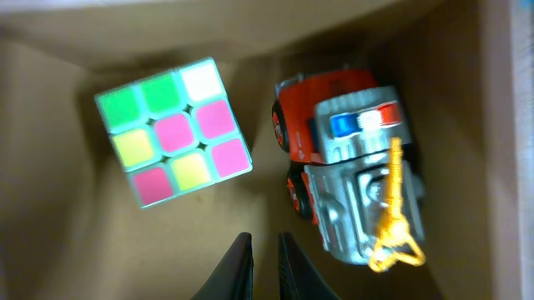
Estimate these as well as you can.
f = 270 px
(1) How wide should I open the fingers to get around the colour cube?
a: 5.9 centimetres
b: 3.0 centimetres
Solution: a
